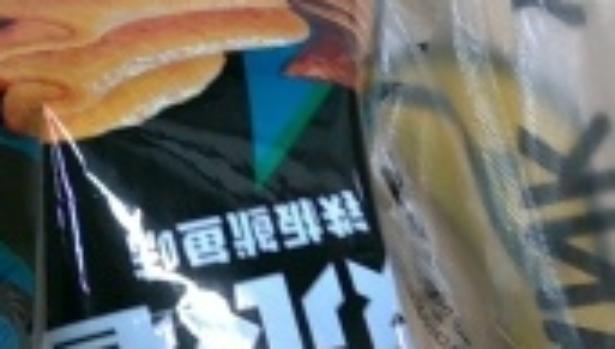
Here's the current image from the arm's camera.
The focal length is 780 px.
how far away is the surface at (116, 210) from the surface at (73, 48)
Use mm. 27 mm
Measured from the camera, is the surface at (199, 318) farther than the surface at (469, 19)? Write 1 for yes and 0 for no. 0
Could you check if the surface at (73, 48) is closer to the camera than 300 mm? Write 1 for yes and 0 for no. 1
